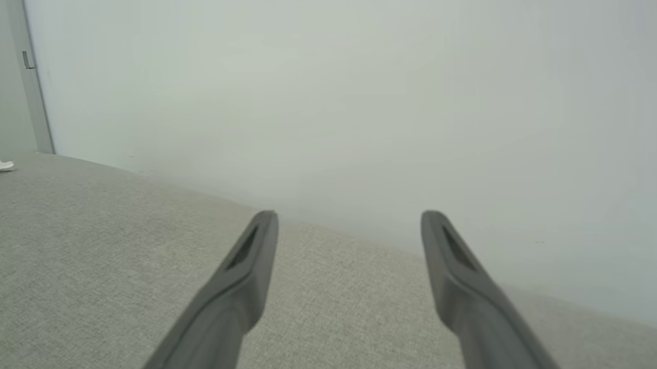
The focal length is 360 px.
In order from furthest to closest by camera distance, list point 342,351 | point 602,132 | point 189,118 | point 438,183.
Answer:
point 189,118 > point 438,183 > point 602,132 > point 342,351

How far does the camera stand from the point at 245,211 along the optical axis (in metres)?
0.411

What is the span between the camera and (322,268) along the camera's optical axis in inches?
11.76

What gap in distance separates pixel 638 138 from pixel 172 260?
486 mm

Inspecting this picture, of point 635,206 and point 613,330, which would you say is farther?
point 635,206

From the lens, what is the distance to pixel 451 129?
46.1cm

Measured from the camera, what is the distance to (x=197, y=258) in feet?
0.967

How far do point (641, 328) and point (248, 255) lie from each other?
34.2 cm

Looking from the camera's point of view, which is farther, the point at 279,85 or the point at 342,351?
the point at 279,85

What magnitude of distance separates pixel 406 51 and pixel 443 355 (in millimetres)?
370

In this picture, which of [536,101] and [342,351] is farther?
[536,101]

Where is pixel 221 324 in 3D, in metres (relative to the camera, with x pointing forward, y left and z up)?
(0.074, 0.022, -0.029)

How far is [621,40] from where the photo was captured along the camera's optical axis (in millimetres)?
359

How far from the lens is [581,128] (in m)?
0.397

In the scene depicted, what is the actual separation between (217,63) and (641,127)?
58.3cm

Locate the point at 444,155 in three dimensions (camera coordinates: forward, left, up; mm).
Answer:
(475, -154, 38)

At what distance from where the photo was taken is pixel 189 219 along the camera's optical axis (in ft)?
1.199

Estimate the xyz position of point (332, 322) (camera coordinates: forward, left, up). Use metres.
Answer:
(0.234, -0.003, -0.092)

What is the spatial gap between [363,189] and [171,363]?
48.4cm

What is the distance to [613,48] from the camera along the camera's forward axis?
1.197ft

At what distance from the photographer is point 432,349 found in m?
0.218

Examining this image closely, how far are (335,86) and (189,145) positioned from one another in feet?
1.037

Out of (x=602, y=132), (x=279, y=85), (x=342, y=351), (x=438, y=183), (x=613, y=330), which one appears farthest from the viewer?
(x=279, y=85)
